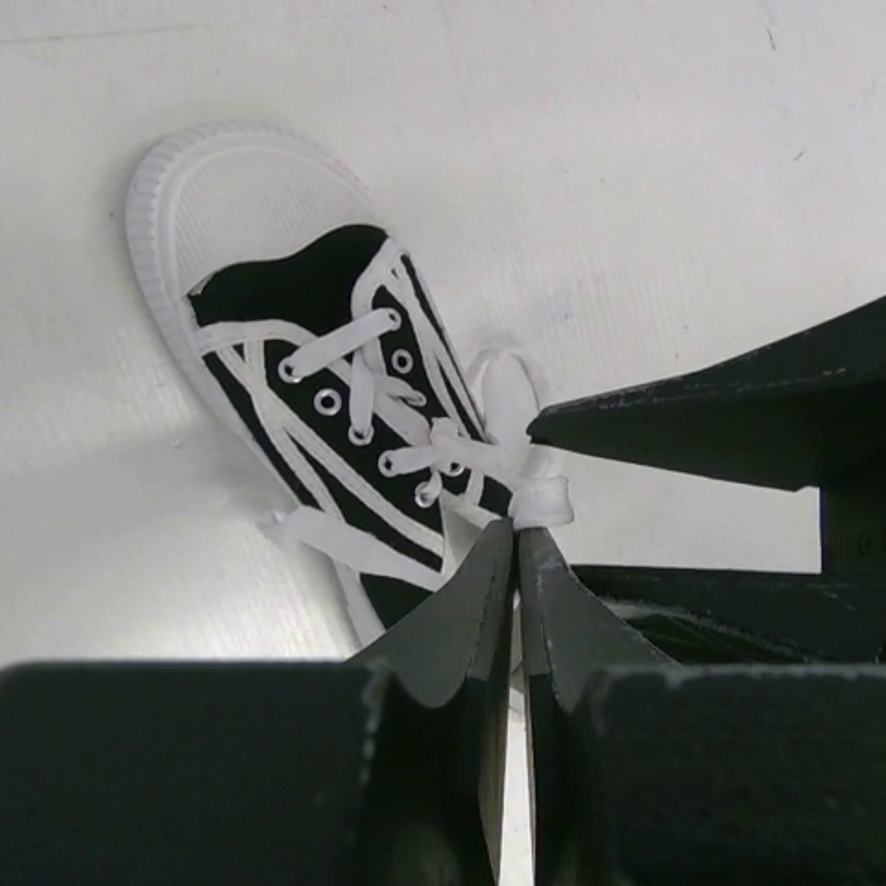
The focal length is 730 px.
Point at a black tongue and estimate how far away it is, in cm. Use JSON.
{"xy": [303, 290], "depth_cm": 24.6}
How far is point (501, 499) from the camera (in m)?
0.269
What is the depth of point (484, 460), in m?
0.257
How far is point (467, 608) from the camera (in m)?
0.097
